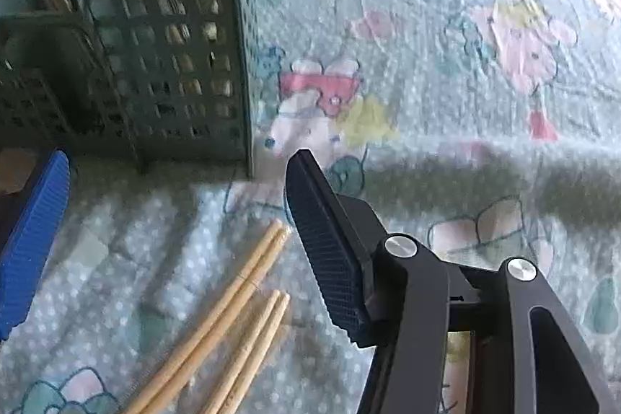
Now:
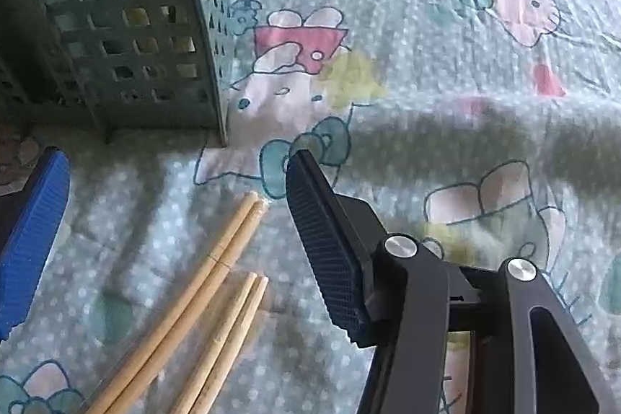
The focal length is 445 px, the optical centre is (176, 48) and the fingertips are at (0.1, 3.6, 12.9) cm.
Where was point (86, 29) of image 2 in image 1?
[137, 70]
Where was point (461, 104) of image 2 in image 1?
[462, 147]
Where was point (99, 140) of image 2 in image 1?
[134, 169]
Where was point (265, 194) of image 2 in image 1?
[288, 223]
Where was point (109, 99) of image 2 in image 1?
[148, 132]
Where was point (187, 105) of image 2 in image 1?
[220, 141]
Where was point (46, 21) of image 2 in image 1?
[101, 61]
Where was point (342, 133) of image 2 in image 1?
[357, 170]
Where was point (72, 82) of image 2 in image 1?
[117, 116]
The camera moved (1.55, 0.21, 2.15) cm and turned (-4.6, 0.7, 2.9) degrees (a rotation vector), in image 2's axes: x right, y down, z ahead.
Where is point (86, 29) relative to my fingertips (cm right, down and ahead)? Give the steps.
Match in image 1: (137, 70)
Lens distortion: small
With the camera's turn undone = (137, 70) rotated by (4.6, -0.7, -2.9) degrees = (132, 36)
Disparity in x = 132 − 86 = 46 px
Pixels from centre = 132 − 176 = -44 px
Depth = (focal length × move right − pixels from centre × move ahead) ÷ disparity = (445 × 1.55 − (-44) × 2.15) ÷ 46 = (689.75 − (-94.6)) ÷ 46 = 784.35 ÷ 46 = 17.1 cm
Right of the camera = (x − centre x) × depth ÷ focal length = (86 − 176) × 17.1 ÷ 445 = -3.5 cm
Down from the camera = (y − centre y) × depth ÷ focal length = (29 − 48) × 17.1 ÷ 445 = -0.7 cm
Offset = (right, down, depth) − fingertips = (-3.5, -0.7, 17.1) − (0.1, 3.6, 12.9) = (-3.6, -4.3, 4.2) cm
Between the fingers? no
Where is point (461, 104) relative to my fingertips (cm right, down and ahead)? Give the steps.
Match in image 1: (462, 147)
Lens distortion: too large to triangulate
Estimated depth ≈ 16.2 cm
Right of the camera ≈ 12.3 cm
Down from the camera ≈ 2.4 cm
Offset = (right, down, depth) − fingertips = (12.3, 2.4, 16.2) − (0.1, 3.6, 12.9) = (12.2, -1.2, 3.3) cm
Between the fingers? no
